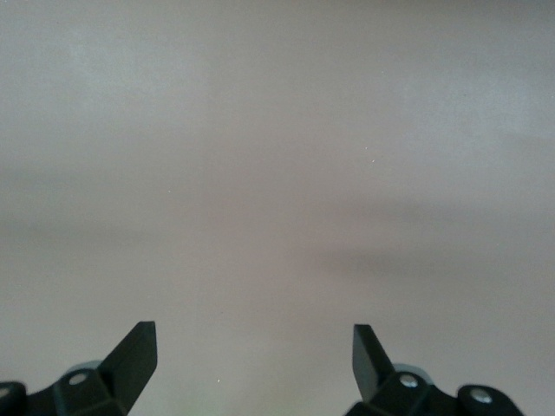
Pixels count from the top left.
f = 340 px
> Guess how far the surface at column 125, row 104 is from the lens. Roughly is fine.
50 cm or so.
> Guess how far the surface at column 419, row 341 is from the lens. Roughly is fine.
60 cm or so.
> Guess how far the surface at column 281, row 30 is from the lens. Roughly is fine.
48 cm or so.
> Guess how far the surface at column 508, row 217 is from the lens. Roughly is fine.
55 cm or so.
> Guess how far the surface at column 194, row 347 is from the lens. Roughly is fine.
60 cm or so.
